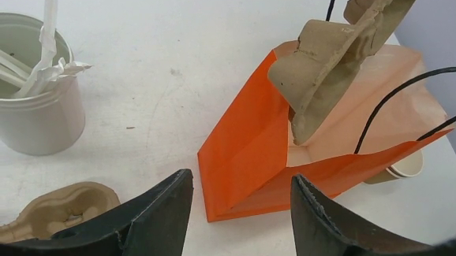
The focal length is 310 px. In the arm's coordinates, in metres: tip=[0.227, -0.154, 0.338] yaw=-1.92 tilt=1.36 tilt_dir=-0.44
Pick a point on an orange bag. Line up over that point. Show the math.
Orange bag: at (249, 158)
Spot straight below the gripper: (158, 250)
Error right in the picture ~ 0.053 m
Error up in the picture ~ 0.067 m
Picture right, in the arm's axes = (cos(yaw), sin(yaw)) = (cos(-1.92), sin(-1.92)) = (-0.342, -0.940)
Picture up, in the arm's axes = (-sin(yaw), cos(yaw)) = (0.940, -0.342)
Move = error right * picture right + error up * picture up = 0.053 * (-0.342, -0.940) + 0.067 * (0.940, -0.342) = (0.045, -0.073) m
New position = tip + move = (0.227, -0.154) + (0.045, -0.073) = (0.272, -0.227) m
Distance to move = sqrt(0.045**2 + (-0.073)**2) = 0.086 m
Lined up before moving (within 0.02 m)? 0.086 >= 0.02, so no
